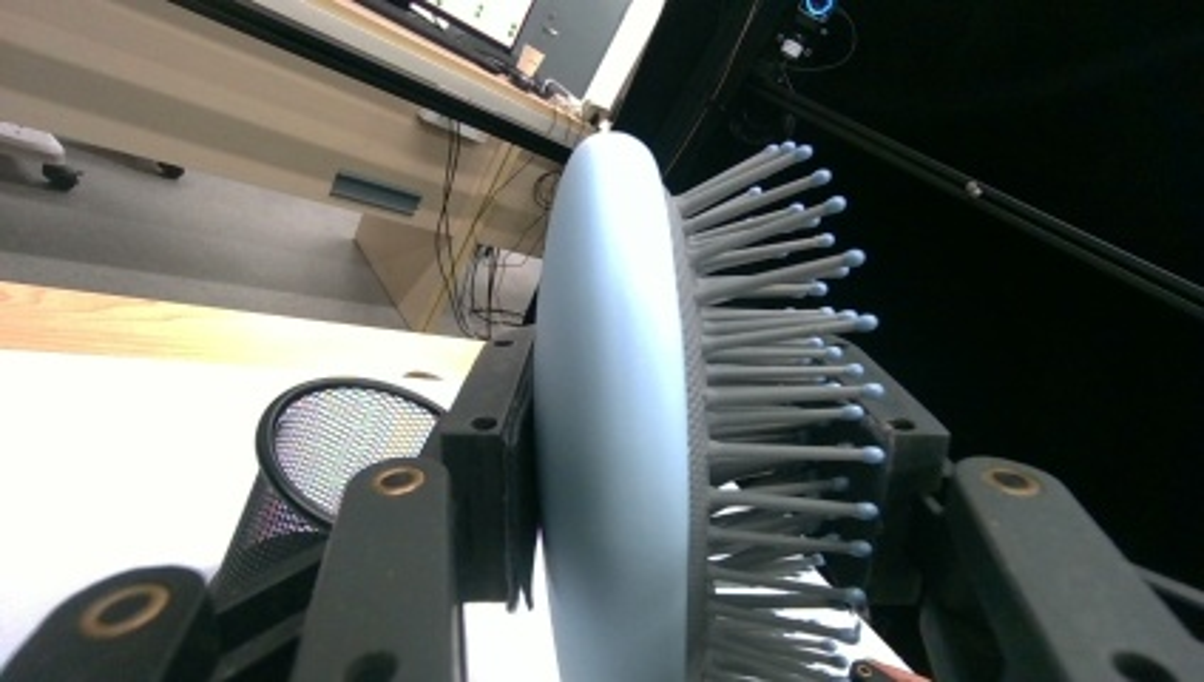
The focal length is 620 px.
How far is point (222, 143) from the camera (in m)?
1.24
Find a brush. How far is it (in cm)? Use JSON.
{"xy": [665, 302], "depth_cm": 7.7}
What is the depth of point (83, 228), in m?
1.41
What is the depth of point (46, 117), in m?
1.08
